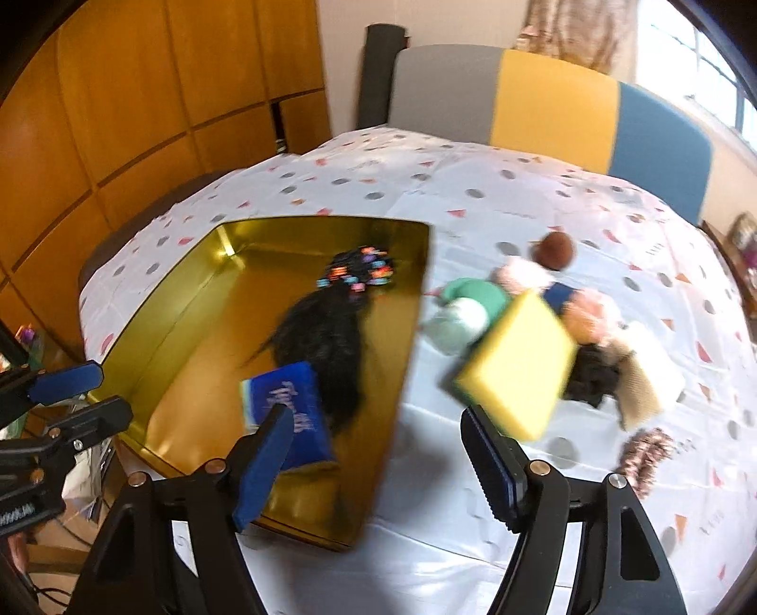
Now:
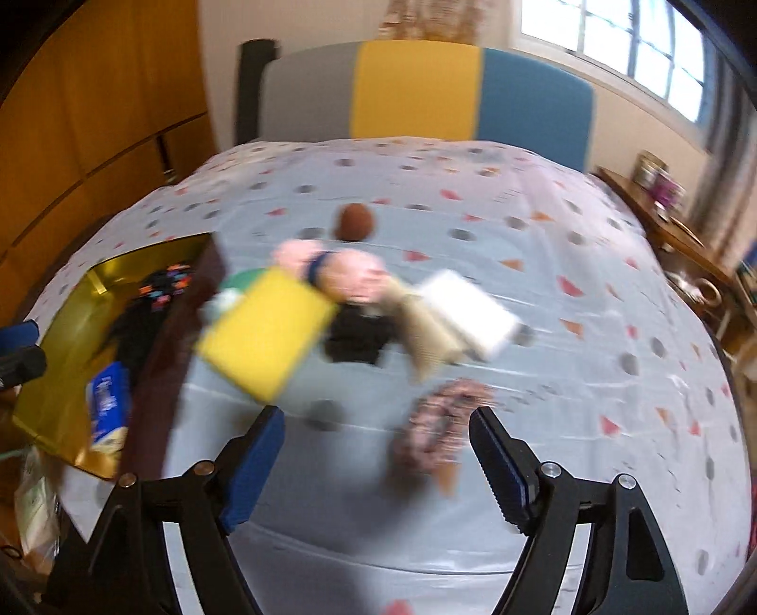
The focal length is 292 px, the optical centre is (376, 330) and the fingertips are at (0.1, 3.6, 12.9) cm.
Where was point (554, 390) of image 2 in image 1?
[693, 445]
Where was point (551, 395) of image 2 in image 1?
[691, 448]
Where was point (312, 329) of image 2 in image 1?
[565, 367]
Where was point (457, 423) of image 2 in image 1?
[652, 466]
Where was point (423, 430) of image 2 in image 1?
[633, 471]
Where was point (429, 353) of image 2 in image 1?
[643, 403]
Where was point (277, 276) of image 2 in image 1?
[534, 303]
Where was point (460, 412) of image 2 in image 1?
[654, 457]
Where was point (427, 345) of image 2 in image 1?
[644, 396]
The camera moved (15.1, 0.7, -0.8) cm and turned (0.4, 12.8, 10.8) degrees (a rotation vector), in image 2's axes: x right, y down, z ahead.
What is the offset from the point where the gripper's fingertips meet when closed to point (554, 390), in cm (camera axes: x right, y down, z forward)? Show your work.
Same point in image 1: (693, 445)
Lens distortion: too large to triangulate
Depth ≈ 22.2 cm
Right of the camera ≈ 15.9 cm
Down from the camera ≈ 5.4 cm
Offset = (right, down, depth) - fingertips = (15.9, 5.4, 22.2) - (0.1, 3.6, 12.9) = (15.8, 1.8, 9.3) cm
Between the fingers? no
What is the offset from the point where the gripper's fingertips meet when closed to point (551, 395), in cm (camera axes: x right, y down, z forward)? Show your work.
Same point in image 1: (691, 448)
Lens distortion: too large to triangulate
Depth ≈ 21.9 cm
Right of the camera ≈ 15.4 cm
Down from the camera ≈ 5.7 cm
Offset = (right, down, depth) - fingertips = (15.4, 5.7, 21.9) - (0.1, 3.6, 12.9) = (15.3, 2.1, 9.0) cm
Between the fingers? no
